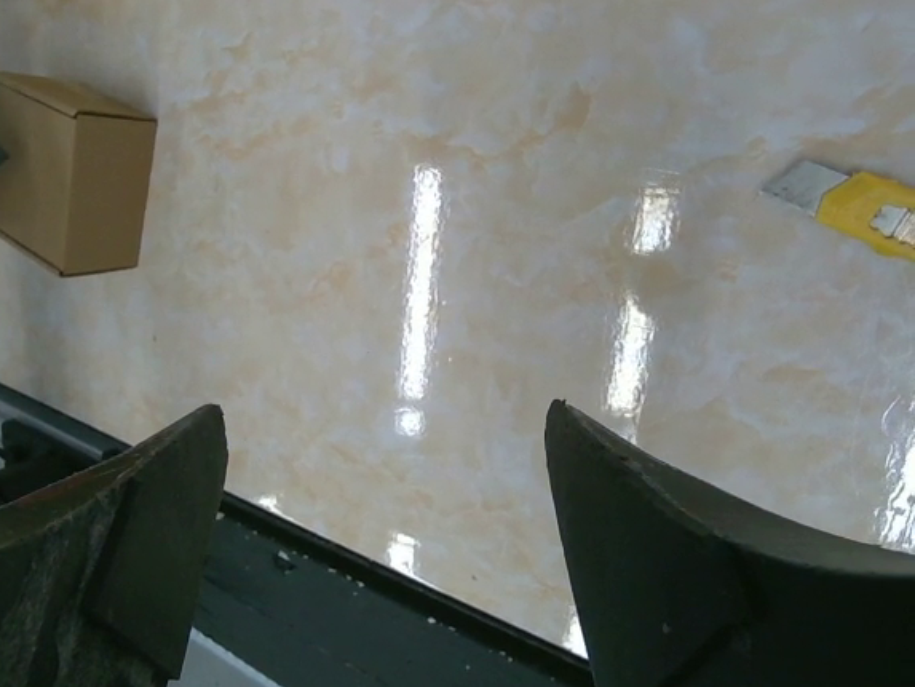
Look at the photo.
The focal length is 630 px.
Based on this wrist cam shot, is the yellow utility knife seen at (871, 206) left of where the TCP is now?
No.

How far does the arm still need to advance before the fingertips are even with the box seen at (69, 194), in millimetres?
About 245 mm.

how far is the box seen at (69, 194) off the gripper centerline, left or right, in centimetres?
21.1 cm left.

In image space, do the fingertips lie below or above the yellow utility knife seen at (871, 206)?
Below.

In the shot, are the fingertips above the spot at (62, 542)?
Yes.

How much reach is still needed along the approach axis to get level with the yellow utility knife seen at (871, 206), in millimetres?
About 100 mm.

